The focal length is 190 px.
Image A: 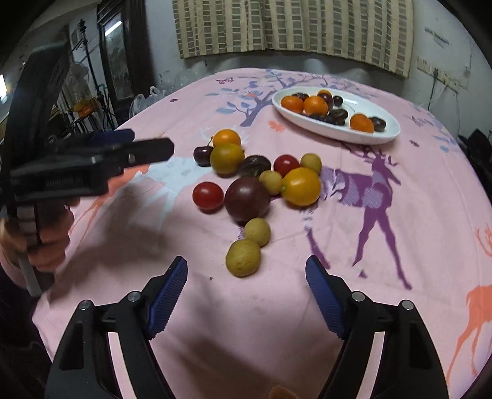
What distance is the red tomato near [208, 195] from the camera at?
0.176 meters
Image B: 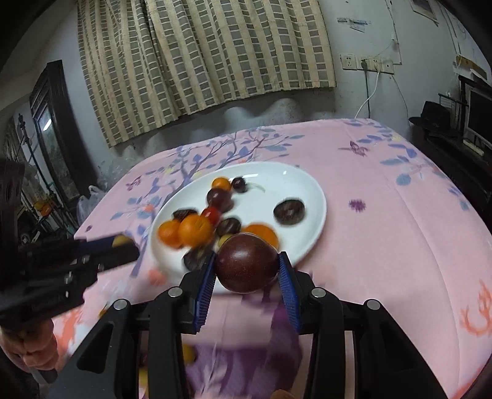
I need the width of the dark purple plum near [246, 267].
0.037 meters
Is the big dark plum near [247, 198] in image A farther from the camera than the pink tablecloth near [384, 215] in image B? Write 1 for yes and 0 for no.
0
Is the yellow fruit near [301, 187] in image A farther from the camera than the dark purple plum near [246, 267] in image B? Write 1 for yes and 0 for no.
1
